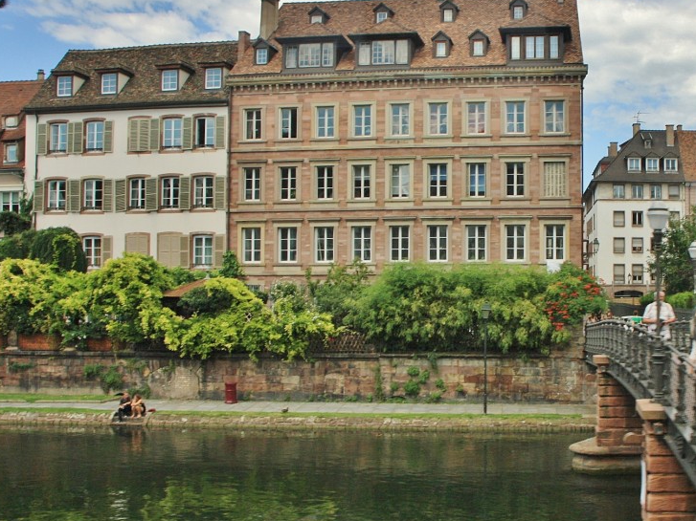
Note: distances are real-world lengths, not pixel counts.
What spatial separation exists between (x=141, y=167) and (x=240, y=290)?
1470 centimetres

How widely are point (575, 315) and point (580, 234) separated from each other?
32.9ft

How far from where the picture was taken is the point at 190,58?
5304cm

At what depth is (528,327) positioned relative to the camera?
35674mm

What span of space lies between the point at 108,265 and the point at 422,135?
56.1ft

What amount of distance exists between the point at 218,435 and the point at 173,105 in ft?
76.7

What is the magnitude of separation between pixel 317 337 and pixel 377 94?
1555cm

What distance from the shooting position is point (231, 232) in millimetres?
48979

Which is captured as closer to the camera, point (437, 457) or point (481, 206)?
point (437, 457)

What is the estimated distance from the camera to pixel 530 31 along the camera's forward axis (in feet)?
151

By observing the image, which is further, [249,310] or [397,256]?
[397,256]

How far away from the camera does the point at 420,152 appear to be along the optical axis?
47058 mm

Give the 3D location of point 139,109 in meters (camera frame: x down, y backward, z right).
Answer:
(-8.19, -50.67, -11.27)

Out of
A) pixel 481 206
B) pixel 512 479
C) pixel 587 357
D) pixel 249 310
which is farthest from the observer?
pixel 481 206

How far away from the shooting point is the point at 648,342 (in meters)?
17.4

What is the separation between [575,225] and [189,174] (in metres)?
20.5

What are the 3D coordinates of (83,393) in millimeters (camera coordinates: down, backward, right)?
(5693, -40161, -11278)

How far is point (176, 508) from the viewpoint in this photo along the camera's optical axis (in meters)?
22.3

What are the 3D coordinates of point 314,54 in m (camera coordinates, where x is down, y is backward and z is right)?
(-10.95, -48.99, -1.76)

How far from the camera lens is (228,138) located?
49279mm

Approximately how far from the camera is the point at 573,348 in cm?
3619

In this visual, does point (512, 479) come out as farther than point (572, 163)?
No

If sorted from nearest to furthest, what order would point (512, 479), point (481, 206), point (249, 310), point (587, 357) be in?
point (512, 479), point (587, 357), point (249, 310), point (481, 206)
